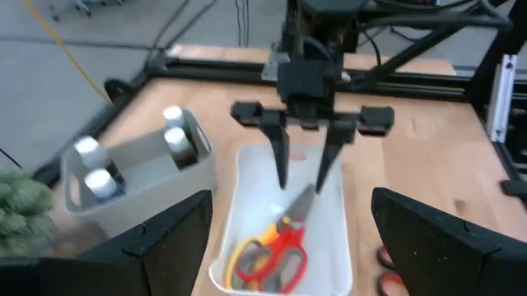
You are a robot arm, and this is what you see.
Query: If motion from the bottle seen at column 94, row 153's position to the scissors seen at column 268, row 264's position continued one more equal step, would it end up to the right or left of the scissors?
Result: right
Query: Using column numbers that increase to the right, is the column of the scissors the bigger number compared with the bottle seen at column 94, row 153?
Result: yes
Query: If this photo were flipped upside down, would the white cap seen at column 176, row 139 appear below the scissors?
Result: yes
